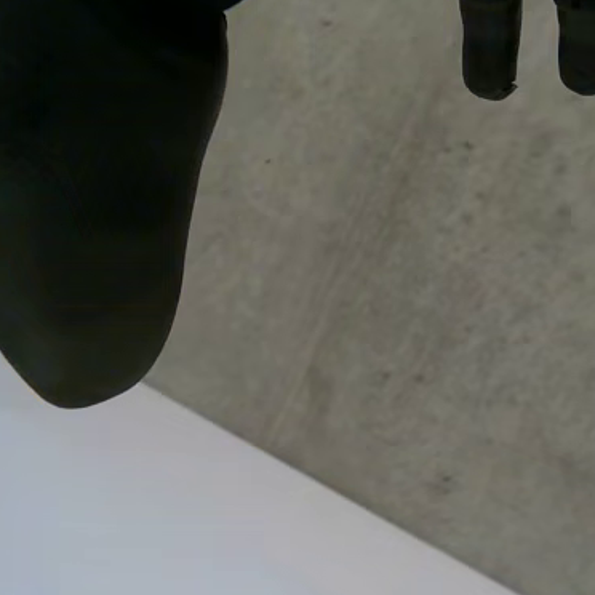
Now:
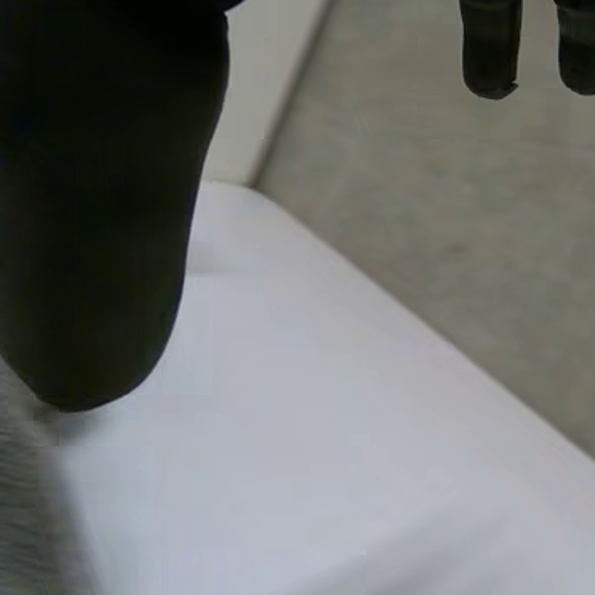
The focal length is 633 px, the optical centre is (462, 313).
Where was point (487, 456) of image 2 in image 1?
[190, 495]
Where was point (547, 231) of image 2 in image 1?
[235, 276]
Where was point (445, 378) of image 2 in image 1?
[150, 428]
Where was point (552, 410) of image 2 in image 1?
[264, 438]
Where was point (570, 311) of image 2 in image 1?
[265, 346]
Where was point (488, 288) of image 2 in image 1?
[189, 335]
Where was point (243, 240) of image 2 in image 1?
out of view
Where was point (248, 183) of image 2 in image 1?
out of view
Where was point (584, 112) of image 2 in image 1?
[252, 166]
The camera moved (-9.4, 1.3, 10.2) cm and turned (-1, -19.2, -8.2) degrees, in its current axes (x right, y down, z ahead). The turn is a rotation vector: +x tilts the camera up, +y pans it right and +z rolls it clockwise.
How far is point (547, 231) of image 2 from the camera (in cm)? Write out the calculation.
Match in image 1: (235, 276)
Lens distortion: small
With the camera's turn undone = (235, 276) rotated by (1, 19.2, 8.2) degrees = (463, 252)
Shift in x = 463 − 547 = -84 px
Pixels from centre = 463 − 462 = 1 px
Depth = (focal length × move right − pixels from centre × move ahead) / shift = (633 × (-9.4) − 1 × 10.2) / (-84) = (-5950.2 − 10.2) / (-84) = -5960.4 / (-84) = 71.0 cm
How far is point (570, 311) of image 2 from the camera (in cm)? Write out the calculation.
Match in image 1: (265, 346)
Lens distortion: small
With the camera's turn undone = (265, 346) rotated by (1, 19.2, 8.2) degrees = (481, 321)
Shift in x = 481 − 570 = -89 px
Pixels from centre = 481 − 462 = 19 px
Depth = (focal length × move right − pixels from centre × move ahead) / shift = (633 × (-9.4) − 19 × 10.2) / (-89) = (-5950.2 − 193.8) / (-89) = -6144 / (-89) = 69.0 cm
